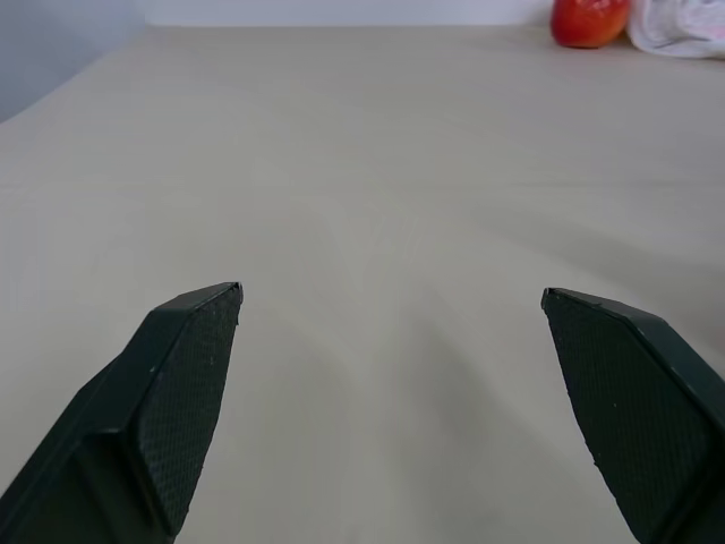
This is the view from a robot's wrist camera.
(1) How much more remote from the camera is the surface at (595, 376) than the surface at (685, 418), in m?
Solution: ~0.021 m.
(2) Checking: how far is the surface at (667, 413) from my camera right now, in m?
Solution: ~0.063 m.
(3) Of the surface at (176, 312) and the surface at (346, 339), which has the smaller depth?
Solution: The surface at (176, 312).
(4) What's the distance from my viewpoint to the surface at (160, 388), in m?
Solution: ~0.063 m.
